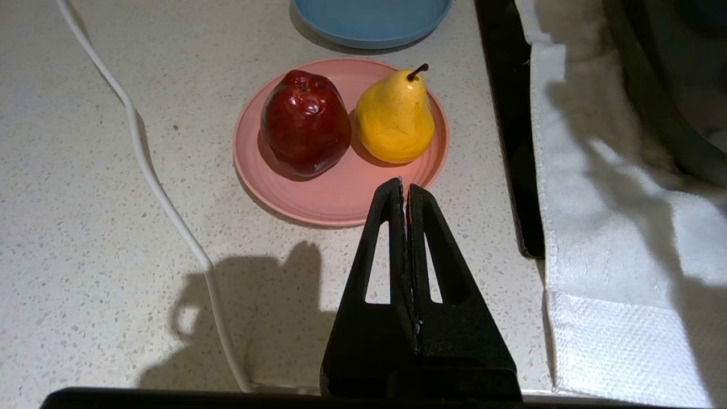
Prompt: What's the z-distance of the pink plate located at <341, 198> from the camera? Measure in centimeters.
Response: 31.7 cm

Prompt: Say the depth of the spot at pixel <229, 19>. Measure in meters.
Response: 0.446 m

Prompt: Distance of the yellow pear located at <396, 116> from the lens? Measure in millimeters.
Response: 286 mm

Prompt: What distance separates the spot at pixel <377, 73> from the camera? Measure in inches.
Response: 15.1 in

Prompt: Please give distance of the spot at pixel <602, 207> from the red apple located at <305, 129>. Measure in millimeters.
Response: 260 mm

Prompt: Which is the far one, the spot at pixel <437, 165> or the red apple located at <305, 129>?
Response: the spot at pixel <437, 165>

